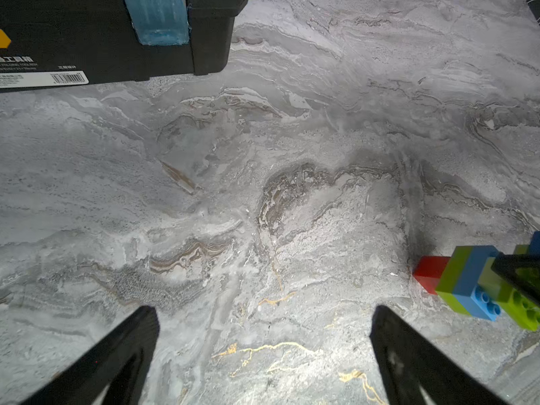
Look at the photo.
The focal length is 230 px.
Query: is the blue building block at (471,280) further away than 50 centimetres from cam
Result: No.
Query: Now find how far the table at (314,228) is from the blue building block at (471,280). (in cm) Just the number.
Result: 16.1
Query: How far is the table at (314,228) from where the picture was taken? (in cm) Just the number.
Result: 28.2
